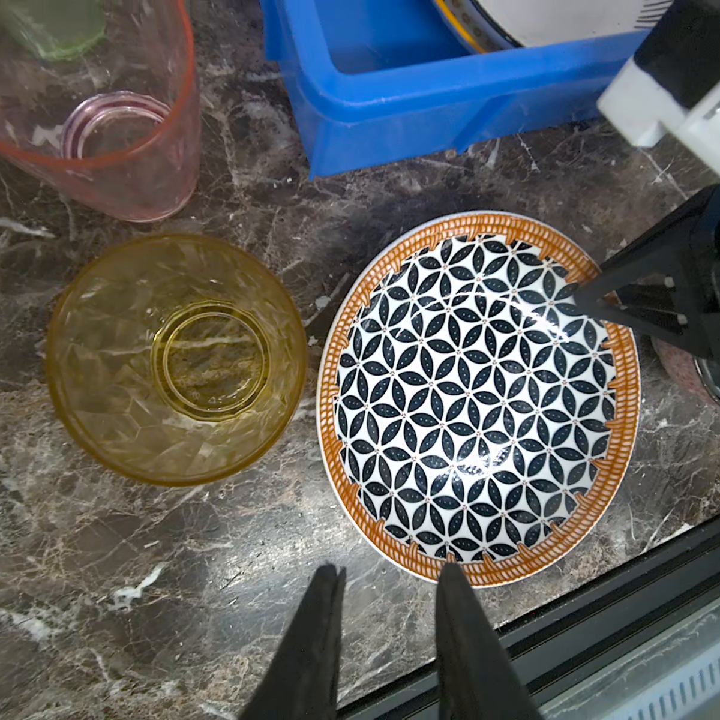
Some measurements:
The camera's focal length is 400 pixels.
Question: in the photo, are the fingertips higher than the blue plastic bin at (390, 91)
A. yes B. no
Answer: B

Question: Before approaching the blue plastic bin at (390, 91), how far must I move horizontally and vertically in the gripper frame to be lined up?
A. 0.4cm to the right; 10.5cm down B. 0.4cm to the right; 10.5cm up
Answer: B

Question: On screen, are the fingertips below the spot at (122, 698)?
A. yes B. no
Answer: B

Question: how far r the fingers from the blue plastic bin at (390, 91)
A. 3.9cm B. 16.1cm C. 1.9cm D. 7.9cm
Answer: B

